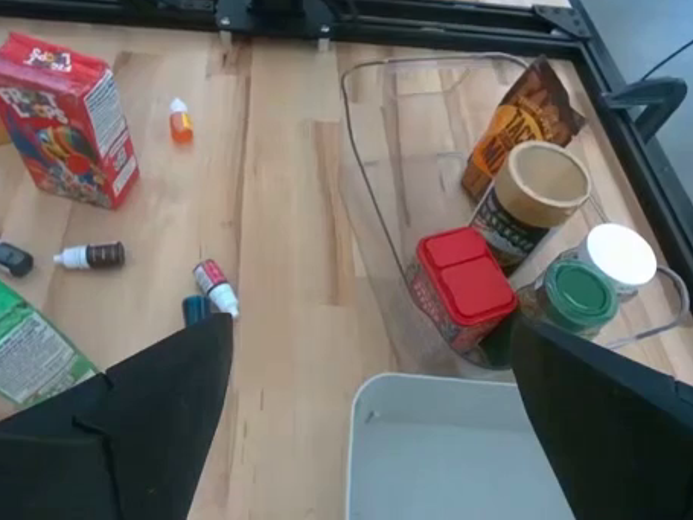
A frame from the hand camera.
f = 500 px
Q1. Which way should the camera pan to push the small orange bottle at (182, 130) further from the centre of the view, left or right?
A1. Right

Q2. If a left-to-right scan line sweeps across the photo, does it pass the gripper before or after the small orange bottle at (182, 130)?
A2. After

Q3. To reach the red-lidded box at (463, 292) from the image centre, should the gripper move away from or towards the image's left edge?
A3. Away from

